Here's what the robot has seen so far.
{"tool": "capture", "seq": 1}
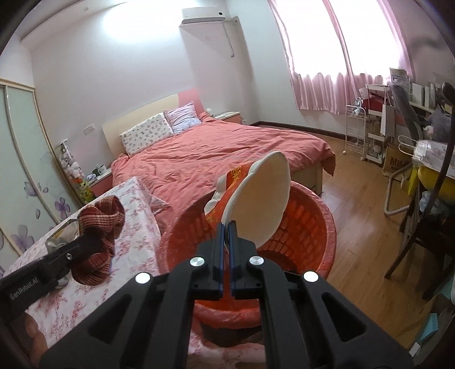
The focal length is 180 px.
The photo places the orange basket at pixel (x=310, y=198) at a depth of 0.271 m.
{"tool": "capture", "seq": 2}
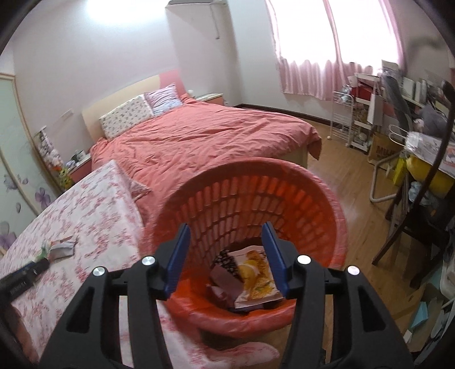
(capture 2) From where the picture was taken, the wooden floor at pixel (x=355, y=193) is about 1.074 m away.
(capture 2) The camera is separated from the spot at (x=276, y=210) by 0.355 m.
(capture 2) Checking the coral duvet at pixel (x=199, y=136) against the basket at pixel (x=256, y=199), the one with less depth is the basket.
